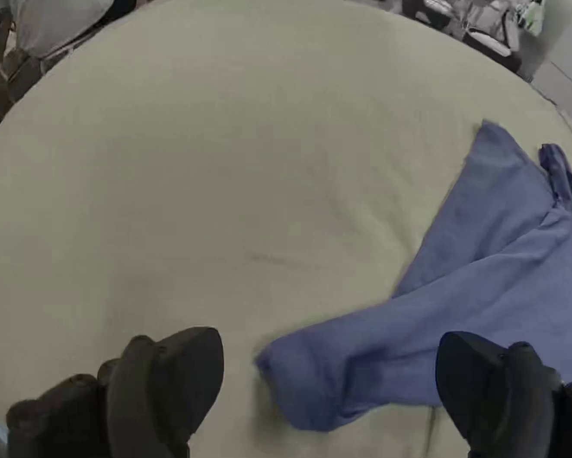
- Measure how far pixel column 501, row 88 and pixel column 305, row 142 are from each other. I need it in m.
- ~0.606m
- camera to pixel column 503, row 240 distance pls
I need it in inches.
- The camera is 7.6in from pixel column 503, row 240.
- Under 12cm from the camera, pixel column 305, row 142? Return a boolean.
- False
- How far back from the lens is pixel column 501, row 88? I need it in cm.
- That's 38.7cm.
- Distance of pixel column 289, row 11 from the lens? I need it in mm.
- Estimated at 443mm.
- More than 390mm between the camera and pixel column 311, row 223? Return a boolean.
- False
